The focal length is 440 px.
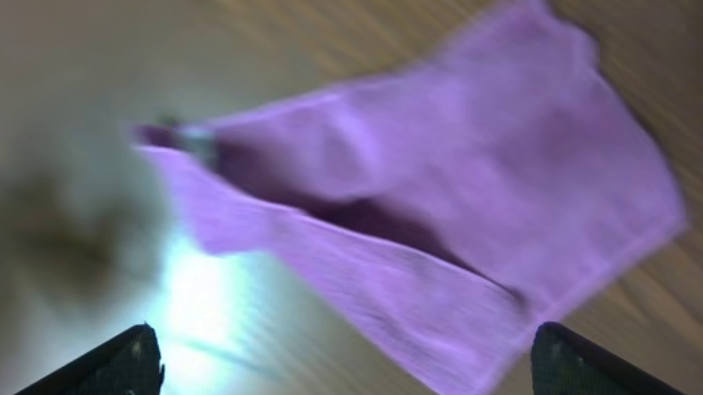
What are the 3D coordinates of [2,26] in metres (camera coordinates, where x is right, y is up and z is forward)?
(-0.240, 0.118, 0.288)

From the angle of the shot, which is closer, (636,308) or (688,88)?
(688,88)

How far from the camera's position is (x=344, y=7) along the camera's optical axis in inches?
10.60

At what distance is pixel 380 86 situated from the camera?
10.78 inches

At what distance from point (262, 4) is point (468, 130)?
152 millimetres

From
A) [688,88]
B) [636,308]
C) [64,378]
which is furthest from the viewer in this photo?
[636,308]

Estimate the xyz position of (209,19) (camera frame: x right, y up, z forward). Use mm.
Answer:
(-92, 115, 277)

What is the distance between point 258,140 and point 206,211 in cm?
5.9

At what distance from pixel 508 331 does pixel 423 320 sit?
0.056 metres

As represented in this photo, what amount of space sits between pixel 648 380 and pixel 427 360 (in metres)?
0.243

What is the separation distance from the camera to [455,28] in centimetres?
26.6

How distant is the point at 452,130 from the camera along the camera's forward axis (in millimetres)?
275

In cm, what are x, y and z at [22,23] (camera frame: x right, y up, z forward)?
(-22.5, 11.9, 28.7)

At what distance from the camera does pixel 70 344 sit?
31.8 cm

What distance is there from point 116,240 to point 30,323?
10.1 cm

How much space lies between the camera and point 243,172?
288 millimetres

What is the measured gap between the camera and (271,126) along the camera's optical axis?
0.283 m

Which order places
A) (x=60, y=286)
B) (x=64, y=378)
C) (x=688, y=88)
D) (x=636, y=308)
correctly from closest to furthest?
(x=64, y=378) < (x=688, y=88) < (x=636, y=308) < (x=60, y=286)

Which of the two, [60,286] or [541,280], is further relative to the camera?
[60,286]

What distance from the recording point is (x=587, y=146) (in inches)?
10.60

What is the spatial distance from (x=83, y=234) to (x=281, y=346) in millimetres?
163

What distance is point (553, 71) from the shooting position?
26.5 cm
